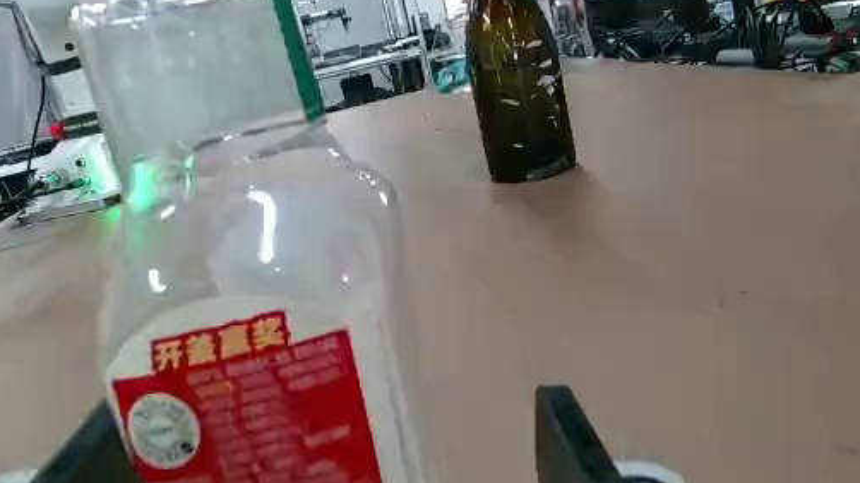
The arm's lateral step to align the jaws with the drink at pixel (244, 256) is 1.0 centimetres left.
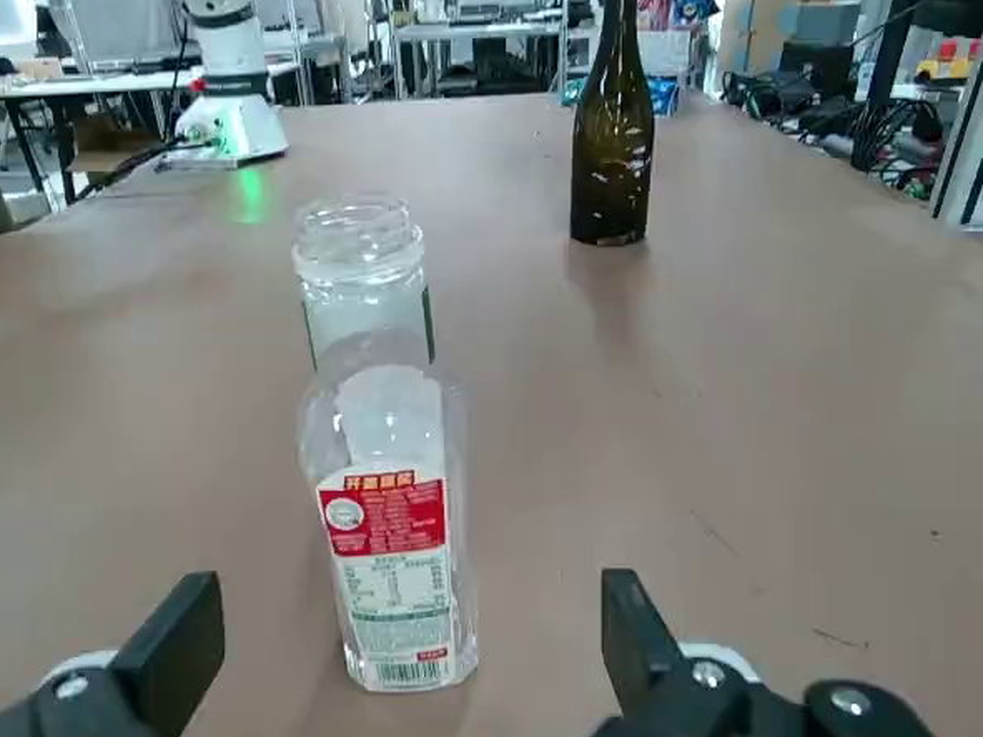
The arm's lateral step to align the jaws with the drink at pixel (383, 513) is 1.5 centimetres left.
